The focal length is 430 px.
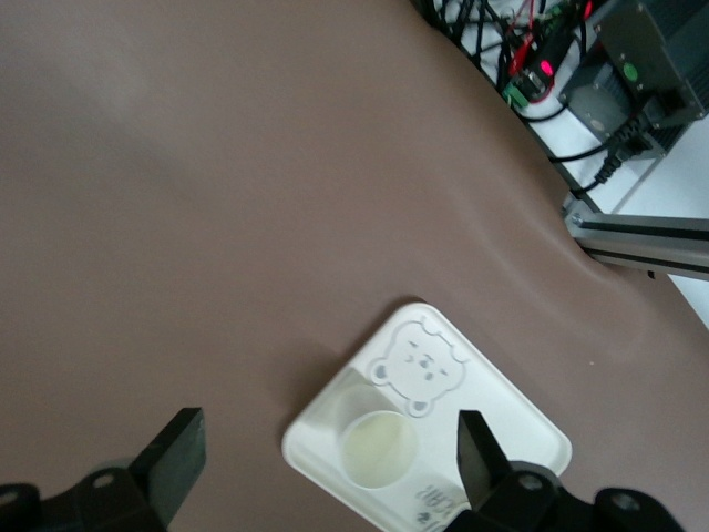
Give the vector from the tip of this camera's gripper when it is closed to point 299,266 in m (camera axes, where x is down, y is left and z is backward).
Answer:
(-0.066, 0.047, -0.257)

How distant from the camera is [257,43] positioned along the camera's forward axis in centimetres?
38.2

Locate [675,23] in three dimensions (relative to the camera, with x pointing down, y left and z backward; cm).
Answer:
(-20.6, -26.4, -35.6)

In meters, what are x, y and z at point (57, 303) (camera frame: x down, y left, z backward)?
(0.029, 0.267, -0.377)

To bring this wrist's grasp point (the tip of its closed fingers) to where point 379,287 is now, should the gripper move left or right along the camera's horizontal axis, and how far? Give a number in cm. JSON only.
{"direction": "right", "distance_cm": 3.2}

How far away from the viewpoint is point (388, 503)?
1.568ft

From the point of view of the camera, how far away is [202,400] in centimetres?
42.0

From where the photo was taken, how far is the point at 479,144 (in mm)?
445

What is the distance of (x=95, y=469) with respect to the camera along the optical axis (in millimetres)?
406

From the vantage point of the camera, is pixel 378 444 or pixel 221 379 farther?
pixel 221 379

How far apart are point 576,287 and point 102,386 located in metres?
0.511

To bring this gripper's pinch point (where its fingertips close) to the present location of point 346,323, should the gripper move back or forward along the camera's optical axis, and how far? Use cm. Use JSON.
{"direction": "forward", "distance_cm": 27.6}

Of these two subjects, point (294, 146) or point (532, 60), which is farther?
point (532, 60)

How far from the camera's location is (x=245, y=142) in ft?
1.287

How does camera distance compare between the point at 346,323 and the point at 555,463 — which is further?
the point at 555,463

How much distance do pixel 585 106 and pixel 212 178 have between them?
386mm

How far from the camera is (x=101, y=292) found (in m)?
0.384

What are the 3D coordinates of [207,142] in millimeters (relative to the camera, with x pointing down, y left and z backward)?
(-115, 135, -385)

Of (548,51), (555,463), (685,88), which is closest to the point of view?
(685,88)

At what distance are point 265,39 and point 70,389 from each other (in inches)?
14.36

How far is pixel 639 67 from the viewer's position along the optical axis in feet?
1.263

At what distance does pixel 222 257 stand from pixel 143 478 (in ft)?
1.000

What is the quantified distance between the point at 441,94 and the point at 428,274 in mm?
182

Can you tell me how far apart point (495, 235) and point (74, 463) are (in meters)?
0.475

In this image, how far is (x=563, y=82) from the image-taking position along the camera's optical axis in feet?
1.501

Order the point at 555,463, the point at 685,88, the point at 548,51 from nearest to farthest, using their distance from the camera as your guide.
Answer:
the point at 685,88, the point at 548,51, the point at 555,463

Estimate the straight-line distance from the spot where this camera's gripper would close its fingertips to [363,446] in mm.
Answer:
228
